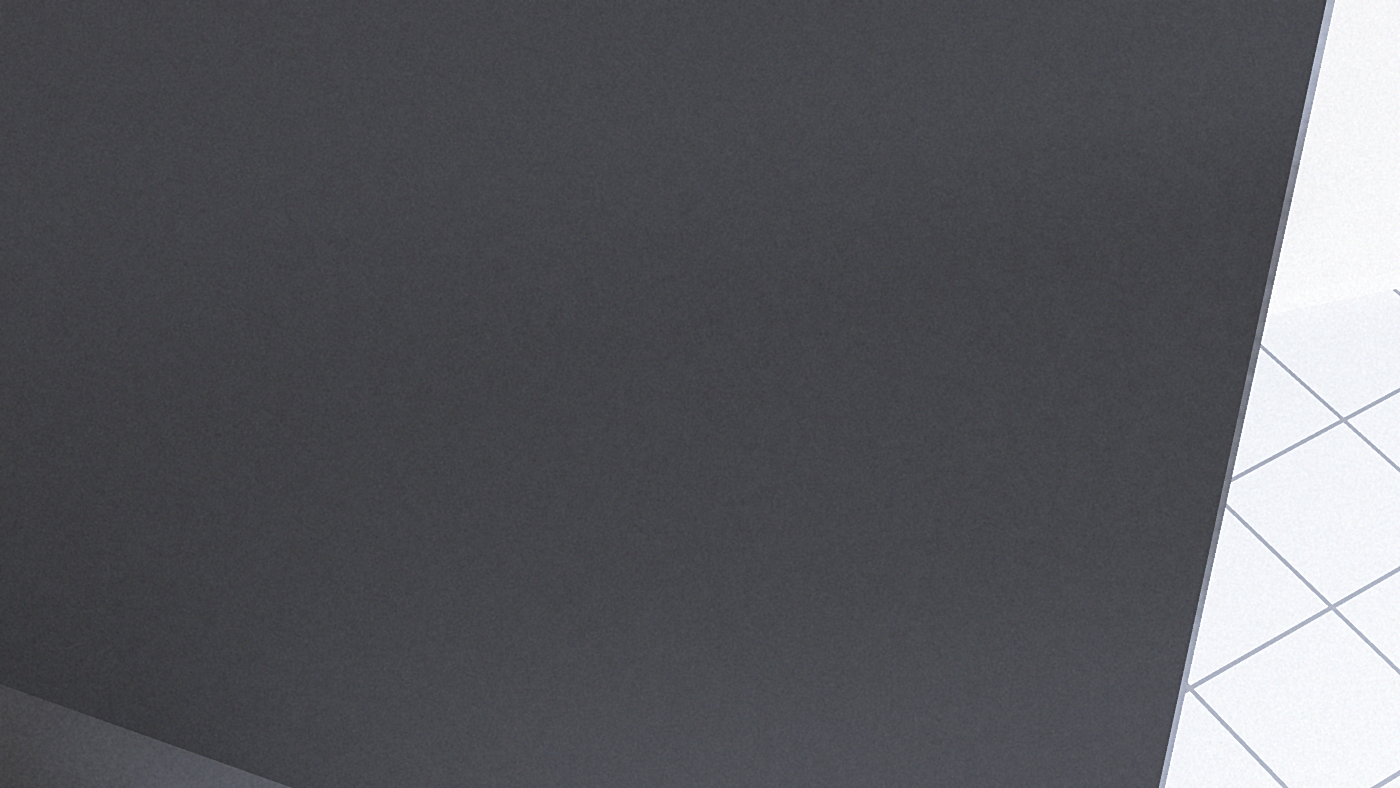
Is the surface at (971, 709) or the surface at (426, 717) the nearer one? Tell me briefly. Looks like the surface at (971, 709).
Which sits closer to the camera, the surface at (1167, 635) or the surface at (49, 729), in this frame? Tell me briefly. I'd say the surface at (1167, 635).
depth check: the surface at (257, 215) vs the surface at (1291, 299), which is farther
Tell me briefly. The surface at (1291, 299) is the more distant one.
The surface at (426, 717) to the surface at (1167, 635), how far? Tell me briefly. About 0.128m.
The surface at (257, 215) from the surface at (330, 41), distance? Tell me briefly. Estimated: 0.035m.
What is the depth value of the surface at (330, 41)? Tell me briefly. 0.290m, roughly.
